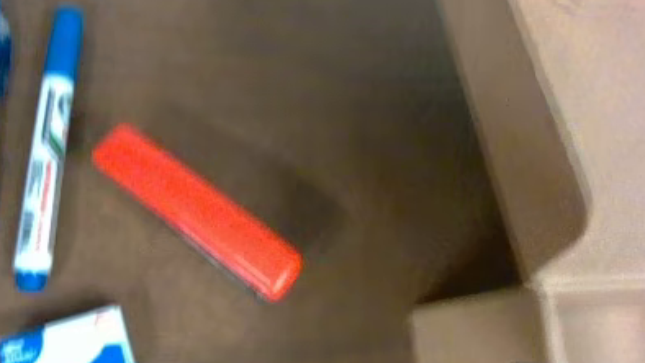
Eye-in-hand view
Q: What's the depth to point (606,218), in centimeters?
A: 18.2 cm
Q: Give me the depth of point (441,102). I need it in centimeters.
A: 29.7 cm
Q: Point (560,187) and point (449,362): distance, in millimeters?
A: 93 mm
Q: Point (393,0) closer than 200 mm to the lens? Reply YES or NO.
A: NO
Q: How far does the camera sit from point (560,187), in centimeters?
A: 16.3 cm
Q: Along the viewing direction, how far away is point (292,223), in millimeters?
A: 260 mm
